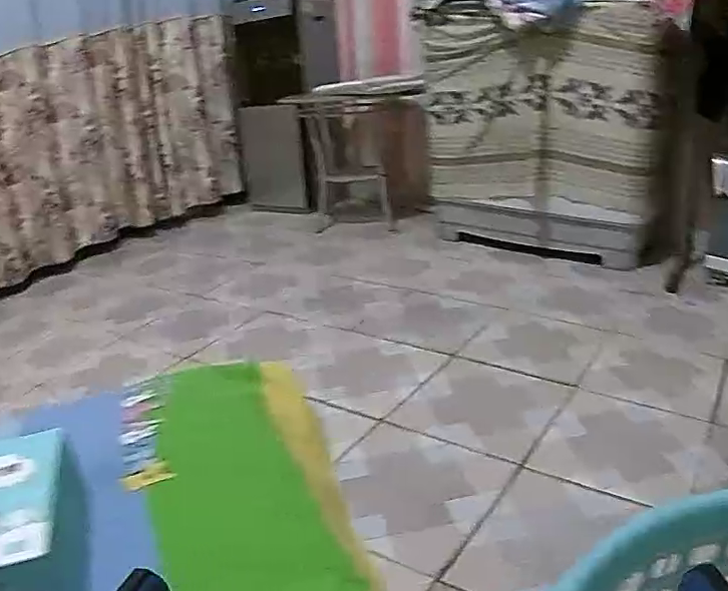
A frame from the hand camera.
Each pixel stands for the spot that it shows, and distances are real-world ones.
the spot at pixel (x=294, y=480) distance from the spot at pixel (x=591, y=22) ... 173 cm
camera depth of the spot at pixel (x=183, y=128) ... 271 cm
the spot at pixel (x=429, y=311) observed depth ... 166 cm
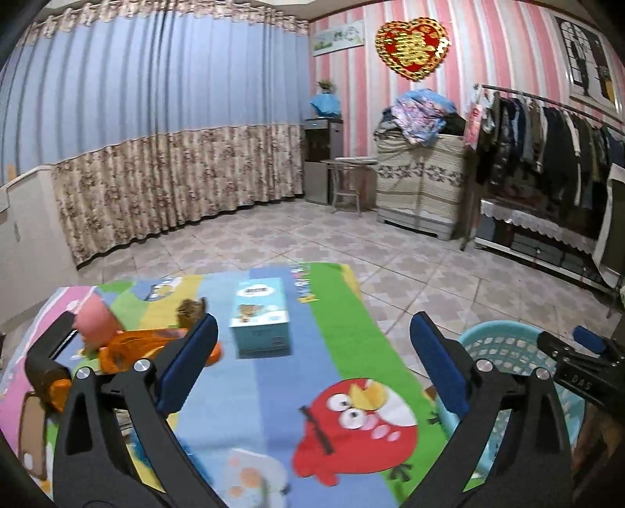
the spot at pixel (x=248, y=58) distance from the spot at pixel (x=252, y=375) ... 290 cm
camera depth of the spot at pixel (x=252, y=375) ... 25 cm
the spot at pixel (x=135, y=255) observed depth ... 163 cm
